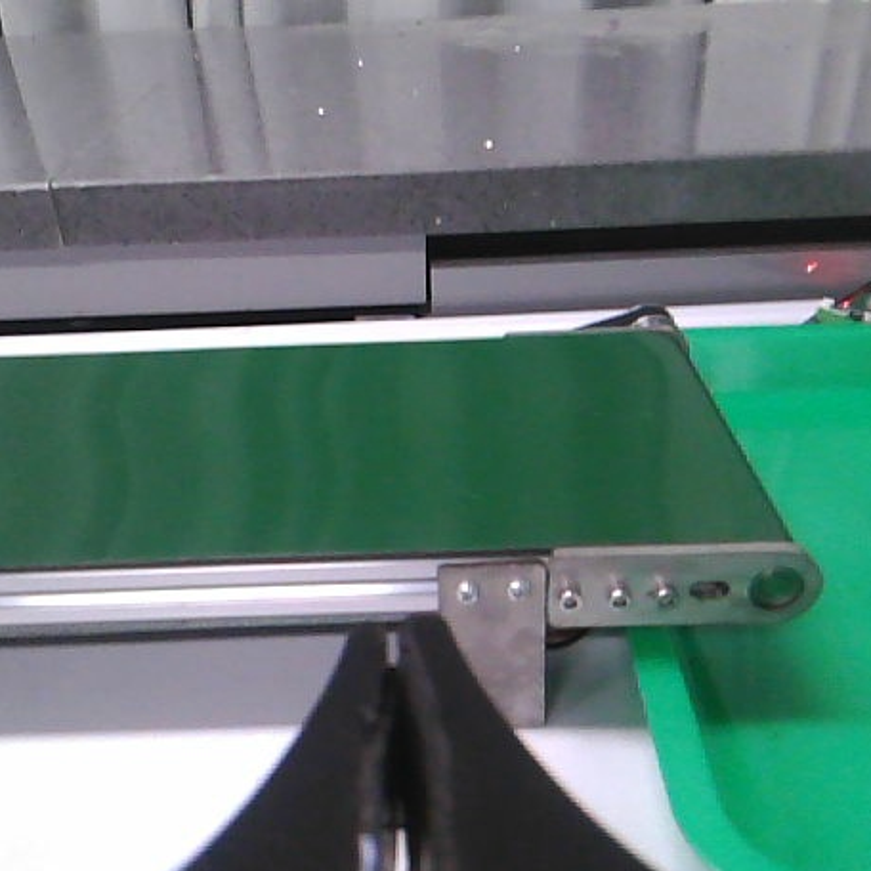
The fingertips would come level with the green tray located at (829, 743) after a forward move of 0.152 m.
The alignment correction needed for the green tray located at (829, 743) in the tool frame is 0.136 m to the right and 0.127 m down.
